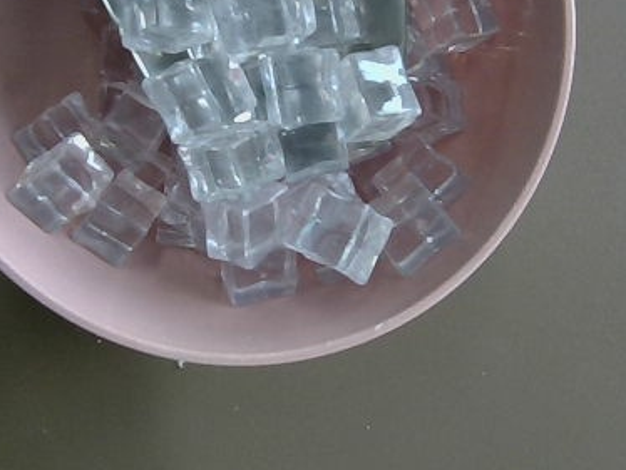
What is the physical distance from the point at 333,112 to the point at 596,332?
0.175m

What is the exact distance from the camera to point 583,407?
35.1 centimetres

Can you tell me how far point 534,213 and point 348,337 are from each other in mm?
136

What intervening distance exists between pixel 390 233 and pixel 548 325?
0.121m

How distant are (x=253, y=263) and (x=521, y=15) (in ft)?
0.428

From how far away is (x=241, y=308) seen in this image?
263 mm

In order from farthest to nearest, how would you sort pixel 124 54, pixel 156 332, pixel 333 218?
pixel 124 54 > pixel 333 218 > pixel 156 332

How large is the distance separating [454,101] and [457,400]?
138 millimetres

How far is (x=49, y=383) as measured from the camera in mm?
337

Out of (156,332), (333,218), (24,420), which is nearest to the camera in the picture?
(156,332)

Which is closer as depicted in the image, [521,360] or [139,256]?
[139,256]

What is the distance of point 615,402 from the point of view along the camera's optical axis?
352mm

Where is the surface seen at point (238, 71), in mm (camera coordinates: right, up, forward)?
(-24, 53, 245)

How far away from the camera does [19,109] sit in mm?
266

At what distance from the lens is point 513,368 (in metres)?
0.348

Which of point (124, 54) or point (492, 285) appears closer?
point (124, 54)

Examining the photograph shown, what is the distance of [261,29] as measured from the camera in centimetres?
24.1

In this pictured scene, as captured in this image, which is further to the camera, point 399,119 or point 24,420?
point 24,420

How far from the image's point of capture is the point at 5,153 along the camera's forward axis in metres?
0.254

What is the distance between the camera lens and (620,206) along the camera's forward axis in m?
0.343

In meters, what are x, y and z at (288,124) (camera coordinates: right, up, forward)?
(-0.008, 0.036, 0.247)

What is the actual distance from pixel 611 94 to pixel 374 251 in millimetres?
152

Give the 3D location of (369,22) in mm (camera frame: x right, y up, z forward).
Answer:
(18, 69, 247)
